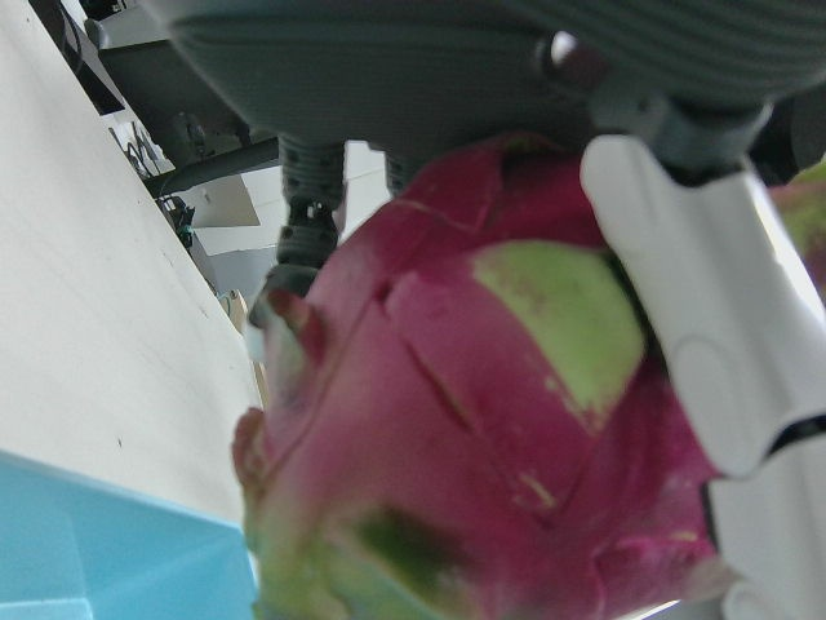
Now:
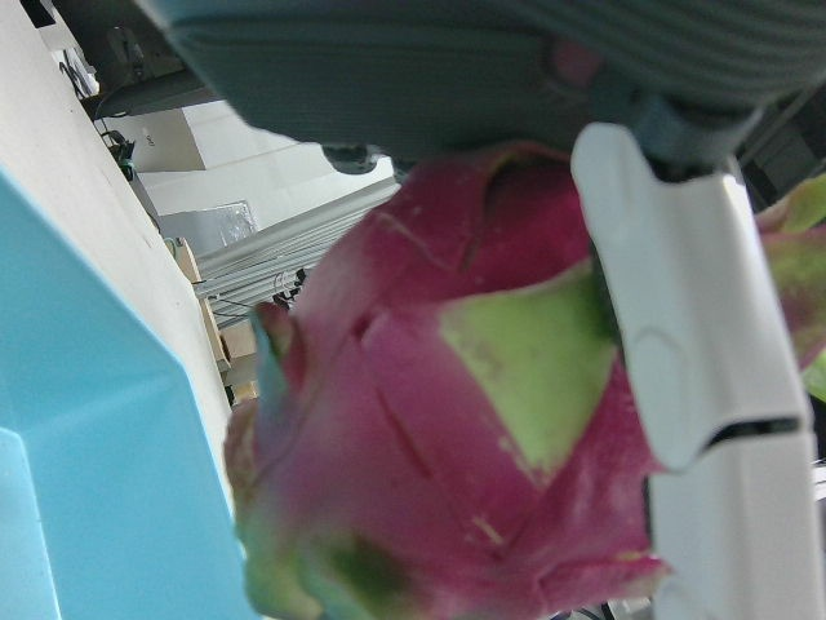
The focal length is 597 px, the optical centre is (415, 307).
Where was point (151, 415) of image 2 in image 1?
[209, 580]
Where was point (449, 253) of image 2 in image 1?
moved
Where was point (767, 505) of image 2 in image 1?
out of view
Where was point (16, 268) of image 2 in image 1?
[94, 519]
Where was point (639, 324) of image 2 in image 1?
moved
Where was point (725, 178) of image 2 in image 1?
moved
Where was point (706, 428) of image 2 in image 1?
moved
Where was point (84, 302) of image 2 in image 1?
[152, 521]
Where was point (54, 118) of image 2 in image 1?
[123, 217]
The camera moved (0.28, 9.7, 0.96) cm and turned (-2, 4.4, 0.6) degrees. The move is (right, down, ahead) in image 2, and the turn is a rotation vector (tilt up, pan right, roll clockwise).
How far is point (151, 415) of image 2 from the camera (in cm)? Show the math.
In image 1: (209, 580)
Lens distortion: small
Corrected for the turn = (209, 580) rotated by (2, -4.4, -0.6) degrees = (163, 565)
Disparity in y = 565 − 415 = 150 px
Pixels from centre = 565 − 307 = 258 px
Depth = (focal length × move down − pixels from centre × move ahead) ÷ disparity = (597 × 9.7 − 258 × 0.96) ÷ 150 = (5790.9 − 247.68) ÷ 150 = 5543.22 ÷ 150 = 37.0 cm
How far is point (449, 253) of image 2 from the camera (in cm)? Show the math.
In image 1: it moved, so can't triangulate
Depth by eye ≈ 9.1 cm
